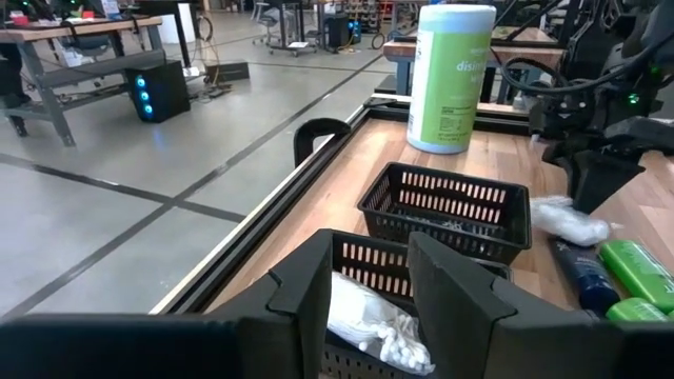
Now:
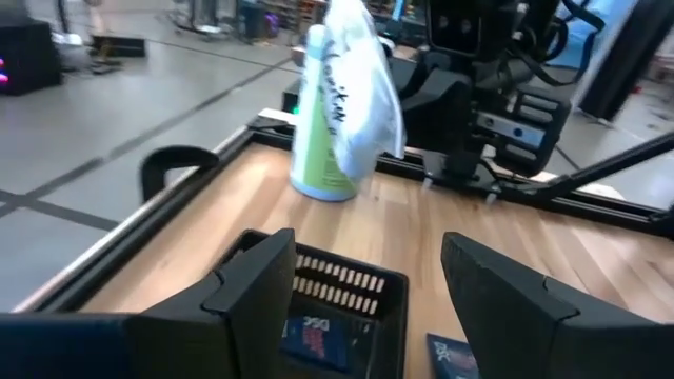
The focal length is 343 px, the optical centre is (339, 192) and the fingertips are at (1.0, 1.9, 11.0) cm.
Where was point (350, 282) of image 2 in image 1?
[475, 196]
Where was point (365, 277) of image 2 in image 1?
[489, 190]
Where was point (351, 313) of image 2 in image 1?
[478, 221]
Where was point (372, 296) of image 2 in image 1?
[495, 206]
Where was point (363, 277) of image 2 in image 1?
[487, 191]
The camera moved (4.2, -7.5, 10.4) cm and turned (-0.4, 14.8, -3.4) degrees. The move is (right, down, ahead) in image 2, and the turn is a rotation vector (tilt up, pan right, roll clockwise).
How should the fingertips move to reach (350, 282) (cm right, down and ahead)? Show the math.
Same point in image 1: (475, 196)
Lens distortion: small
Corrected for the turn = (475, 196) rotated by (0.4, -14.8, 3.4) degrees = (380, 198)
Shift in y = 198 - 282 = -84 px
Pixels from centre = 198 - 192 = 6 px
Depth = (focal length · move down - pixels from centre · move ahead) / shift = (343 · (-7.5) - 6 · 10.4) / (-84) = (-2572.5 - 62.4) / (-84) = -2634.9 / (-84) = 31.4 cm
Right of the camera = (x - centre x) · depth / focal length = (350 - 339) · 31.4 / 343 = 1.0 cm
Down from the camera = (y - centre y) · depth / focal length = (282 - 192) · 31.4 / 343 = 8.2 cm
From the fingertips = (right, down, depth) - fingertips = (1.0, 8.2, 31.4) - (1.0, 1.9, 11.0) = (0.0, 6.3, 20.4) cm
If I closed now, would that point be between the fingertips? no
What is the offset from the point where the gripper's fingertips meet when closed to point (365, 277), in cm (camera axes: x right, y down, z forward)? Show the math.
Same point in image 1: (489, 190)
Lens distortion: small
Corrected for the turn = (489, 190) rotated by (0.4, -14.8, 3.4) degrees = (392, 194)
Shift in y = 194 - 277 = -83 px
Pixels from centre = 194 - 192 = 2 px
Depth = (focal length · move down - pixels from centre · move ahead) / shift = (343 · (-7.5) - 2 · 10.4) / (-83) = (-2572.5 - 20.8) / (-83) = -2593.3 / (-83) = 31.2 cm
Right of the camera = (x - centre x) · depth / focal length = (365 - 339) · 31.2 / 343 = 2.4 cm
Down from the camera = (y - centre y) · depth / focal length = (277 - 192) · 31.2 / 343 = 7.7 cm
From the fingertips = (right, down, depth) - fingertips = (2.4, 7.7, 31.2) - (1.0, 1.9, 11.0) = (1.4, 5.8, 20.2) cm
If I closed now, would that point be between the fingertips? no
